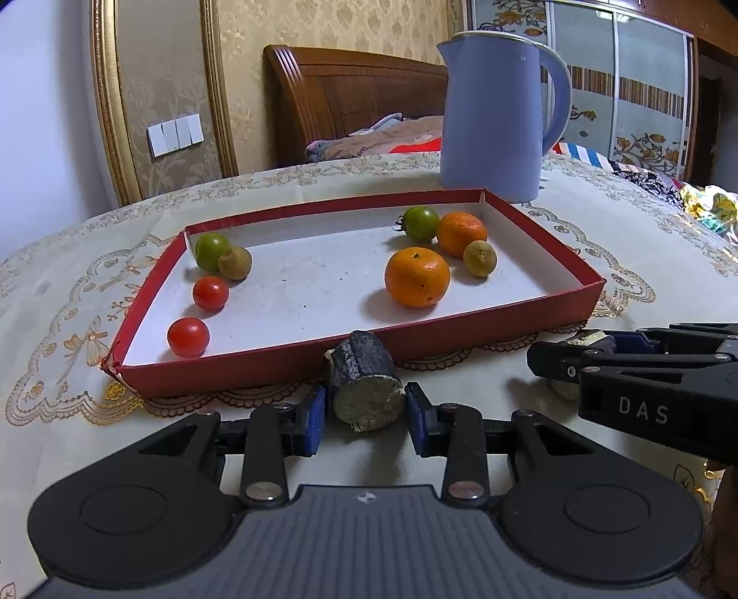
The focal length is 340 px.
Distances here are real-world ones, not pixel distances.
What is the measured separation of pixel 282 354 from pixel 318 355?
0.059 ft

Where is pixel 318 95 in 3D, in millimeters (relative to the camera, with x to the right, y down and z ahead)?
(-174, -795, 1115)

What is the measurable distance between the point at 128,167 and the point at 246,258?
28.51 inches

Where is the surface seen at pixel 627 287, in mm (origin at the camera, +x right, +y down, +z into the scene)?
(235, -17, 244)

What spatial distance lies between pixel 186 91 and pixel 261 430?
3.391ft

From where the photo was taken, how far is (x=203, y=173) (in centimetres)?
89.8

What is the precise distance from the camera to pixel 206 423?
86mm

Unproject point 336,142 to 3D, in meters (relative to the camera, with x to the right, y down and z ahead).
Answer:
(-0.102, -0.574, 1.110)

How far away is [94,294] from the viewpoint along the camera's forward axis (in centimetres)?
28.0

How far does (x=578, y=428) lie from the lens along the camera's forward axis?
14.9 centimetres

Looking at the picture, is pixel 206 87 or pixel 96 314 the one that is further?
pixel 206 87

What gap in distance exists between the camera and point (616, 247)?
1.013ft

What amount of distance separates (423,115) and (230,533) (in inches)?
83.28

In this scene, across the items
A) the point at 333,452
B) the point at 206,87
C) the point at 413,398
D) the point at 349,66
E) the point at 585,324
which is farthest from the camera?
the point at 349,66

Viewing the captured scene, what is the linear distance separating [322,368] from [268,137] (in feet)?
3.851

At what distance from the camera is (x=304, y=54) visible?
1.035 m

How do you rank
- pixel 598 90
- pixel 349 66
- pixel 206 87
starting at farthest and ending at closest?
pixel 598 90 → pixel 349 66 → pixel 206 87

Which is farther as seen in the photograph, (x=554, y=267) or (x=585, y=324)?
(x=554, y=267)

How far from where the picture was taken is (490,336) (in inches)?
7.68

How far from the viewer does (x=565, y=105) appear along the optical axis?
0.383 metres

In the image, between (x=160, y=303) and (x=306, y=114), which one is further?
(x=306, y=114)

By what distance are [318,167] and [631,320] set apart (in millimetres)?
524

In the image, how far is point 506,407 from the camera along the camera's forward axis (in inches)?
6.56
